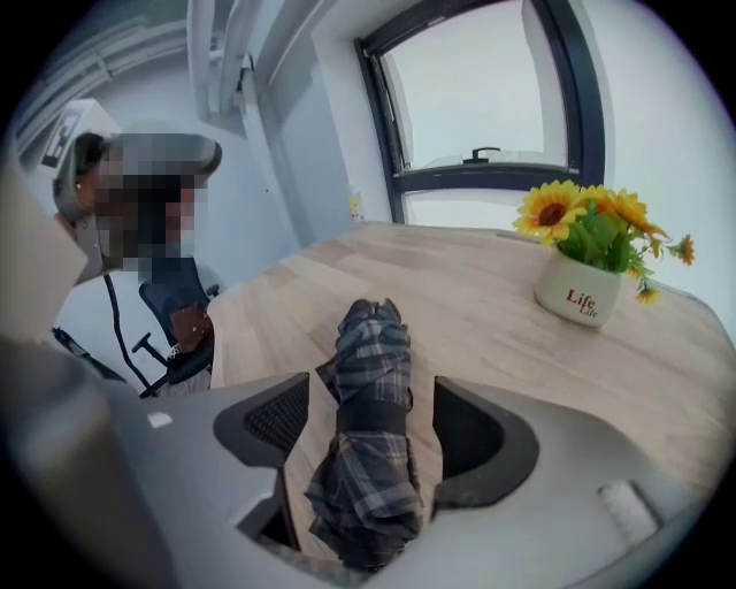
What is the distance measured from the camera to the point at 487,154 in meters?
0.529

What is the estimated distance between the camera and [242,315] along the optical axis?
0.353 m

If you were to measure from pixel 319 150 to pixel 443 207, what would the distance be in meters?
0.731

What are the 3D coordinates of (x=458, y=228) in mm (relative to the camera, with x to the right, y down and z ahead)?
(274, -198, 494)

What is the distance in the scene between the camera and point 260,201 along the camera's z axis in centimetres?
112.2

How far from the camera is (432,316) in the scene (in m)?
0.227

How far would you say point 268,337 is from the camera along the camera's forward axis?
0.879 ft

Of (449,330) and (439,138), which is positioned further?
(439,138)

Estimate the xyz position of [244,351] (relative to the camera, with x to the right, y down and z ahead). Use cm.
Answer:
(-21.7, 10.3, 25.0)

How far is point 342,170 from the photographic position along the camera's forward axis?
2.364ft

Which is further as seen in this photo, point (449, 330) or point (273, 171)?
point (273, 171)

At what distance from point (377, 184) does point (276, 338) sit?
88.6 cm

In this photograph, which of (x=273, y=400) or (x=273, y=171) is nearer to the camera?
(x=273, y=400)

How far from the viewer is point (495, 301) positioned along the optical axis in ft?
0.715

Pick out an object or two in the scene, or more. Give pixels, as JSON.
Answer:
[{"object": "folded dark plaid umbrella", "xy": [369, 426]}]

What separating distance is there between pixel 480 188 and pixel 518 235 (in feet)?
1.147

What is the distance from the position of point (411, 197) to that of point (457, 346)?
0.943 m

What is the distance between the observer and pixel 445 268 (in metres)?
0.322
